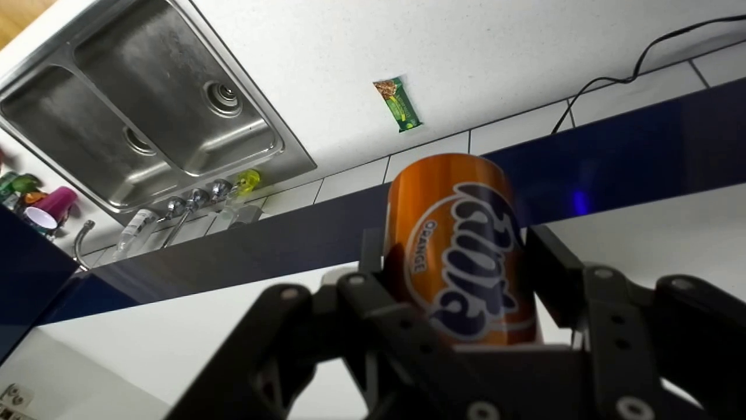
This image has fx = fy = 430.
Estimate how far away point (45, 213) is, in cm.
123.2
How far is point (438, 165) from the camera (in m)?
0.167
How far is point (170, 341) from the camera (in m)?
0.396
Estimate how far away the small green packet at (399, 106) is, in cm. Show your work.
Real size ≈ 11.8 cm
Endpoints: (386, 80), (410, 128)
Size in the image = √((410 − 386)² + (128 − 80)²) = 54 px
Distance = focal length × real size / size in the image = 430 × 11.8 / 54 = 94.0 cm
